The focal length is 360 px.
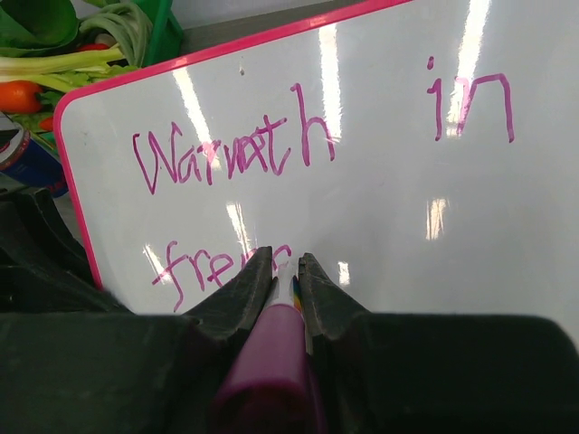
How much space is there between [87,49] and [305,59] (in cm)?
42.1

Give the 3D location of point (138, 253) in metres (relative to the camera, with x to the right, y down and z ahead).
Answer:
(-0.103, 0.025, 0.240)

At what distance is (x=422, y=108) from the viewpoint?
17.6cm

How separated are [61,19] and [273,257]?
1.528 feet

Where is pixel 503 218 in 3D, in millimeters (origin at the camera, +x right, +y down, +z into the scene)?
(105, 1, 173)

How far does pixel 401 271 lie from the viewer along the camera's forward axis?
0.191 m

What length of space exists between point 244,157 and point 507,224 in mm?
143

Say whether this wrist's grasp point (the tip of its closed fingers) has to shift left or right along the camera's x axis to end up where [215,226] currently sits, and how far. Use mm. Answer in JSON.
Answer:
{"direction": "left", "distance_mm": 44}

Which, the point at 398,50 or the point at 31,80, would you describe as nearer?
the point at 398,50

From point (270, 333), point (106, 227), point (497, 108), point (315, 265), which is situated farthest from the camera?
point (106, 227)

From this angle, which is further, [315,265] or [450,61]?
[450,61]

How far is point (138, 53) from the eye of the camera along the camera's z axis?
436 mm

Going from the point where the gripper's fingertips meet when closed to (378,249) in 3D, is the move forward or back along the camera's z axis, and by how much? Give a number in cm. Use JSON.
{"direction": "forward", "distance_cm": 4.4}

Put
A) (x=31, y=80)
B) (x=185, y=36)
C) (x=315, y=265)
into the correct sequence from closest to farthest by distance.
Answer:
1. (x=315, y=265)
2. (x=31, y=80)
3. (x=185, y=36)

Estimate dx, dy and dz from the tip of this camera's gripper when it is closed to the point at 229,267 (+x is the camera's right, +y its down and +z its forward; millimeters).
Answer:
(-36, 14, 73)

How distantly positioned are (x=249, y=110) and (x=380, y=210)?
0.092m

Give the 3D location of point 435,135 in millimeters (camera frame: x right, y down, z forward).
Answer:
(72, -41, 176)

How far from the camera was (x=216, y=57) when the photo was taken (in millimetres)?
200

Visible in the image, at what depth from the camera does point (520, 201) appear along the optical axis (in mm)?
170

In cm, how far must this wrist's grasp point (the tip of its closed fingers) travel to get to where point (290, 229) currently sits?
5.7

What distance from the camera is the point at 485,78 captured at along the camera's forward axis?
166 millimetres

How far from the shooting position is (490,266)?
0.582 feet

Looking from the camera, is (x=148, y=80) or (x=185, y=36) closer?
(x=148, y=80)

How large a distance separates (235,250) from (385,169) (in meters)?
0.101

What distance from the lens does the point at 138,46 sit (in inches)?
17.23

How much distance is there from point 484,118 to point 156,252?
0.679ft

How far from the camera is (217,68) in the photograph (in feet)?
0.659
